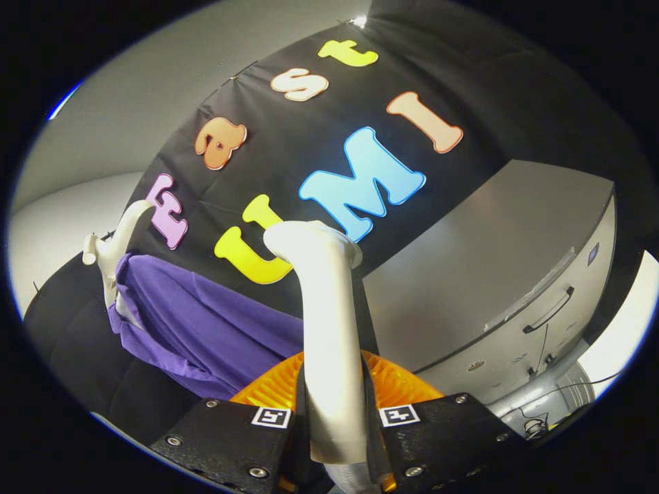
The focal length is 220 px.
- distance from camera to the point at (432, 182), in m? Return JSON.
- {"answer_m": 0.676}
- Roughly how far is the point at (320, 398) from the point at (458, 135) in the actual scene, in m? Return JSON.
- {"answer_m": 0.895}
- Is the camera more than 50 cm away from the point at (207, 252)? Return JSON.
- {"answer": true}
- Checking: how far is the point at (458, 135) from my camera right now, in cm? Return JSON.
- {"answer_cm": 61.5}
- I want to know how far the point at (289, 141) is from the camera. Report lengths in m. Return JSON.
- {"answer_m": 0.696}
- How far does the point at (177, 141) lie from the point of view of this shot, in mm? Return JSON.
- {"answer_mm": 728}
